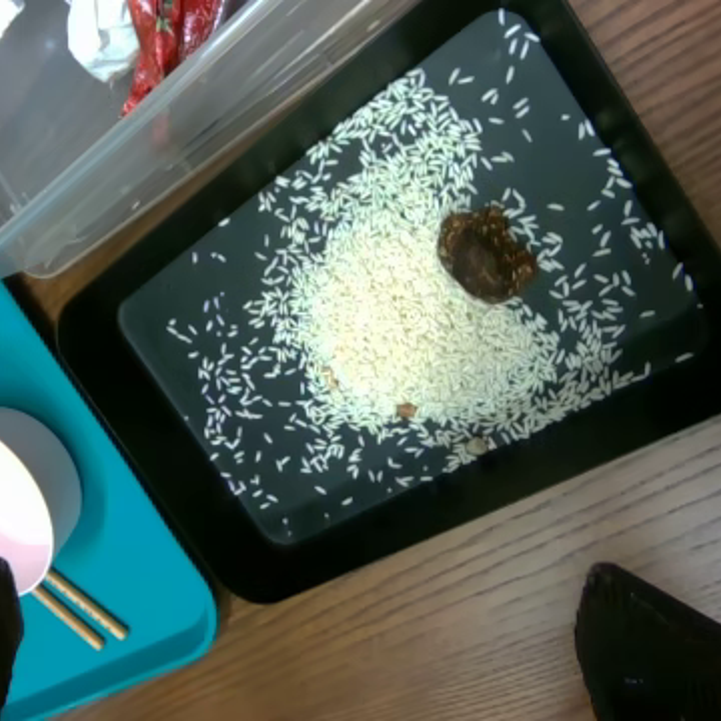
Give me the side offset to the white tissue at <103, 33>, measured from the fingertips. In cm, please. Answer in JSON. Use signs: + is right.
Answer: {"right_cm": -8.5}
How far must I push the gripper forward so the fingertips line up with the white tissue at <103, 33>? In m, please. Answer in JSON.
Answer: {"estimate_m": 0.242}
